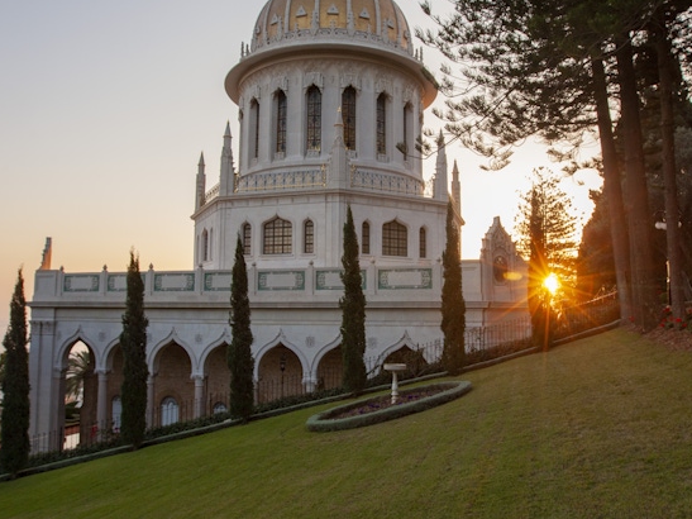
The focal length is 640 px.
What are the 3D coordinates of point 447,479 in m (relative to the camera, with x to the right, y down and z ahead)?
(1.21, 2.62, 7.61)

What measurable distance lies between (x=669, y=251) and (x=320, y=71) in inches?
885

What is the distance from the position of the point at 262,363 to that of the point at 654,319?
14062mm

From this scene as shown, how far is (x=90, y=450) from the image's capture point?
1862 cm

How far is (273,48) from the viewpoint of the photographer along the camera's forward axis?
108 feet

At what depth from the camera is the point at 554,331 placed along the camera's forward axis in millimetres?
17558

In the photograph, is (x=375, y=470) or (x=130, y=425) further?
(x=130, y=425)

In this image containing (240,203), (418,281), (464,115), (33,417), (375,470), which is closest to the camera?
(375,470)

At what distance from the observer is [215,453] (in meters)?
13.3

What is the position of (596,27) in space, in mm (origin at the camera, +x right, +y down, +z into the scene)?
(4446, -4111, 11400)

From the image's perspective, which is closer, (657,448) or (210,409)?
(657,448)

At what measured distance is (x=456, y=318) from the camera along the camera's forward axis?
17098mm

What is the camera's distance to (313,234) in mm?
28659

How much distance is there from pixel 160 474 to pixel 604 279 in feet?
98.2

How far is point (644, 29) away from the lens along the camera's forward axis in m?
15.3

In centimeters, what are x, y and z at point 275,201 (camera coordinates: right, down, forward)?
(-319, -259, 2927)

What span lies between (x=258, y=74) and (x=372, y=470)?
2908 cm

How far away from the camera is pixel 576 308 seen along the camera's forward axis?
19.2 metres

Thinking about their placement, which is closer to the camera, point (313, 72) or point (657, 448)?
point (657, 448)

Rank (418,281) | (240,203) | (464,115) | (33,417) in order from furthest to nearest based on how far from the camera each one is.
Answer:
(240,203)
(33,417)
(418,281)
(464,115)

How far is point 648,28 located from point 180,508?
14.4 m

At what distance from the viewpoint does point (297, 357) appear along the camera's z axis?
22.7 m

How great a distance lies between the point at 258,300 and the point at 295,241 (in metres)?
6.85
